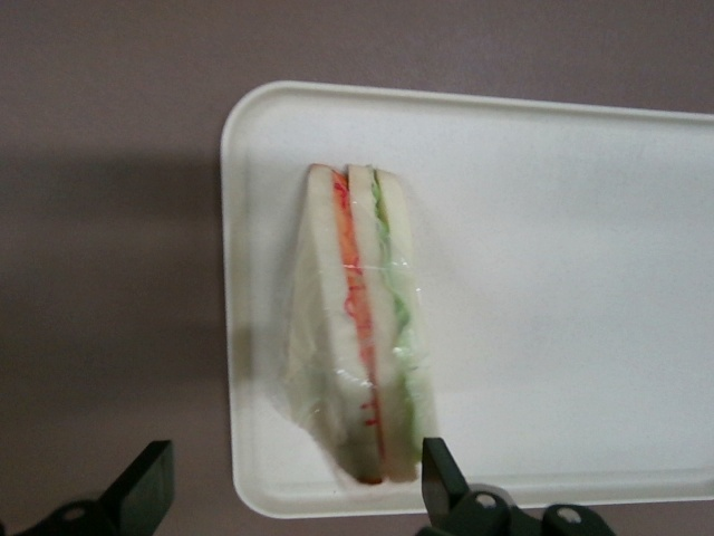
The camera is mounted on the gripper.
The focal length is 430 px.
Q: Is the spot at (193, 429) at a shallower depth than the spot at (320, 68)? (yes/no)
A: no
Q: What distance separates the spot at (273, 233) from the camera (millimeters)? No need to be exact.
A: 239 mm
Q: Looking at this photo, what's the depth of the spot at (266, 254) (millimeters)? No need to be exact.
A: 242 mm
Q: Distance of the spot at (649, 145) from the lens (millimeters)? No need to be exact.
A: 249 mm
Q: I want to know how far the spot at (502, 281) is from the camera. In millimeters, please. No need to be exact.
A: 264 mm
